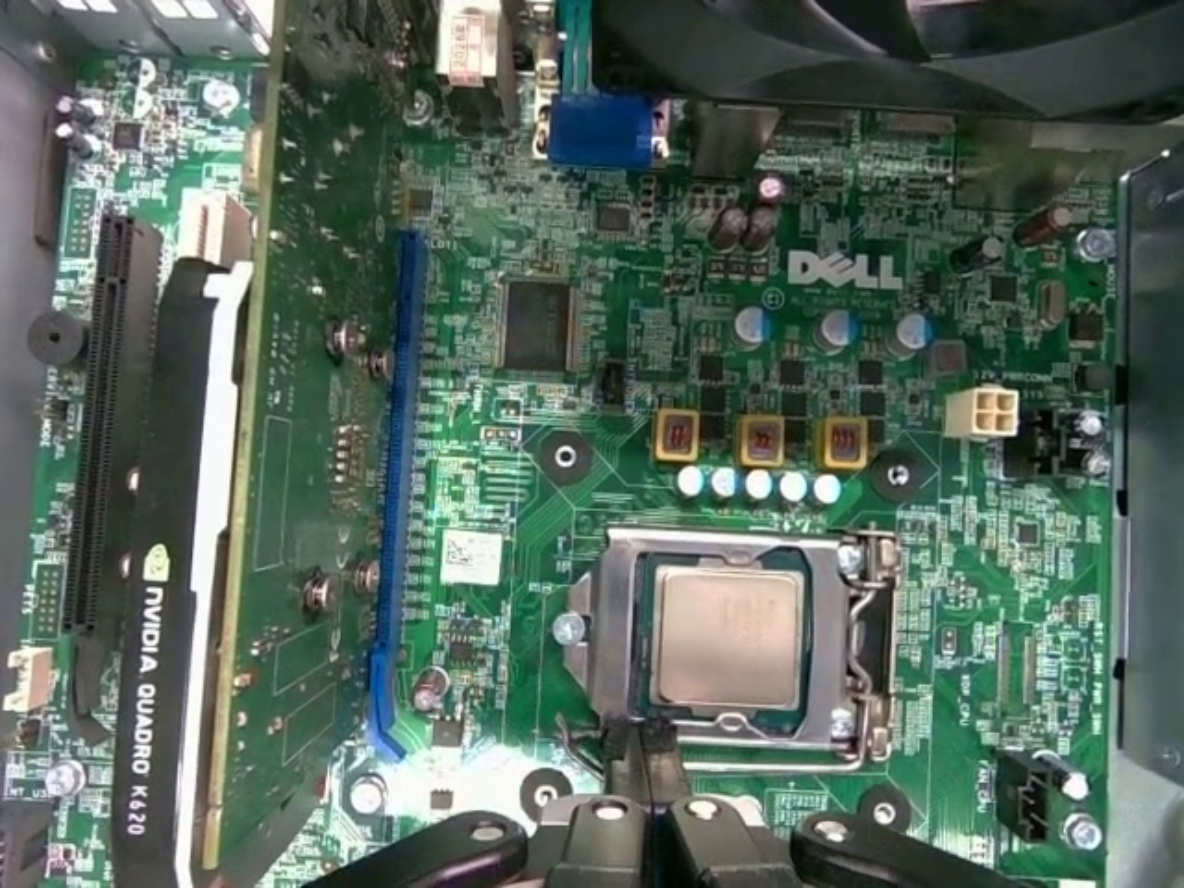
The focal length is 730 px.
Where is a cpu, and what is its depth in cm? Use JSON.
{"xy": [726, 639], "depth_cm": 15.8}
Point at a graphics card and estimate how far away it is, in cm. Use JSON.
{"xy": [163, 613], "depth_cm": 9.3}
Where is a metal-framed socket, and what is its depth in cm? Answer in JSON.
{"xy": [868, 652], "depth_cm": 16.2}
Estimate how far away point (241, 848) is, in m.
0.104
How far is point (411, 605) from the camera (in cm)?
16.3
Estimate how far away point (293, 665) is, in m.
0.110
